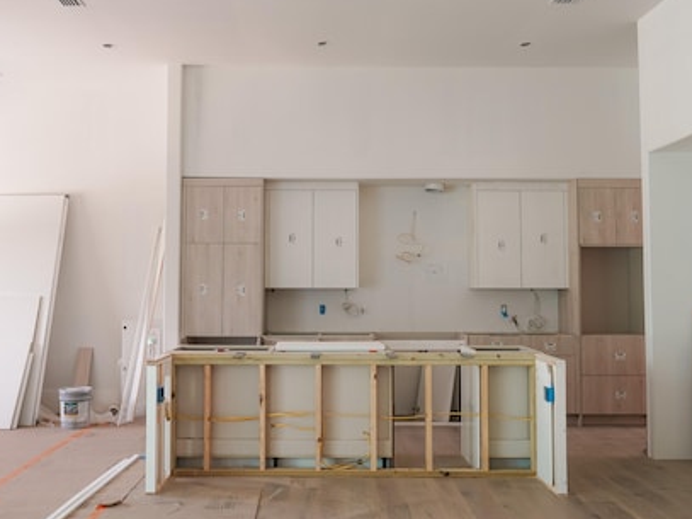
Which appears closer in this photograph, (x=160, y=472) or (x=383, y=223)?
(x=160, y=472)

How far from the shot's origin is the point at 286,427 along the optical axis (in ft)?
15.7

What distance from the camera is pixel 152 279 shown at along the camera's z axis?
6.85 meters

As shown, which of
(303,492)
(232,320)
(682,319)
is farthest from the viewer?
(232,320)

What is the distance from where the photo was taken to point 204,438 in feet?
15.5

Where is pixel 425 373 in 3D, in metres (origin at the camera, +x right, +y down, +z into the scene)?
(0.56, 0.80, 4.76)

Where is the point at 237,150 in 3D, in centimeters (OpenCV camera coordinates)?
(-108, -108, 660)

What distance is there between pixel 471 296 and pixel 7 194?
5.04 m

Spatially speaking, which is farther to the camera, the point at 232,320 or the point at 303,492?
the point at 232,320

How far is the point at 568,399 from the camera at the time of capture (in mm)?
6504

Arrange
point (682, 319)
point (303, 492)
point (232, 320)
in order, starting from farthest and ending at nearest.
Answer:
1. point (232, 320)
2. point (682, 319)
3. point (303, 492)

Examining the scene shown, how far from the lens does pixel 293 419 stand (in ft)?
15.7

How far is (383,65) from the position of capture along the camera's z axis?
663cm

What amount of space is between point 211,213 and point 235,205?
248mm

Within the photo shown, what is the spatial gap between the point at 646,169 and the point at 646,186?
5.5 inches

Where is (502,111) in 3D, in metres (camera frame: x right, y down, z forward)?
(1.57, -1.49, 6.73)

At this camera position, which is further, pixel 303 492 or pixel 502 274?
pixel 502 274

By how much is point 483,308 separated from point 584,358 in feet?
3.70

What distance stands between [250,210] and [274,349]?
2.12 m

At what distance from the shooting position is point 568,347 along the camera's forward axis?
6551 millimetres

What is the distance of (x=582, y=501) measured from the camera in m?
4.27

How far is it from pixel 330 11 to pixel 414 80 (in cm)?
168

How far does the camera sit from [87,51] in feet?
20.1
